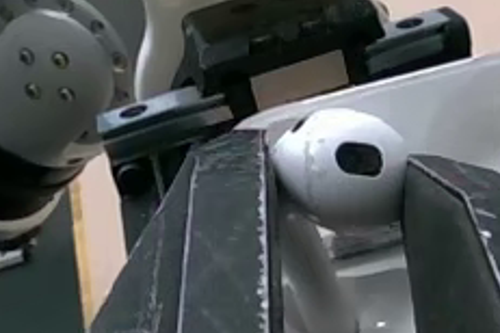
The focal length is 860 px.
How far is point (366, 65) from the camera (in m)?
0.176
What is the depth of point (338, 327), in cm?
11.2
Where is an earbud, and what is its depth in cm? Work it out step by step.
Pixel: (340, 163)
Opposite edges: (339, 109), (339, 230)
Apparent size = 230 − 109 = 121 px
True size ≈ 1.4 cm
Distance = focal length × true size / apparent size = 860 × 1.4 / 121 = 10.0 cm
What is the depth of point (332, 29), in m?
0.175
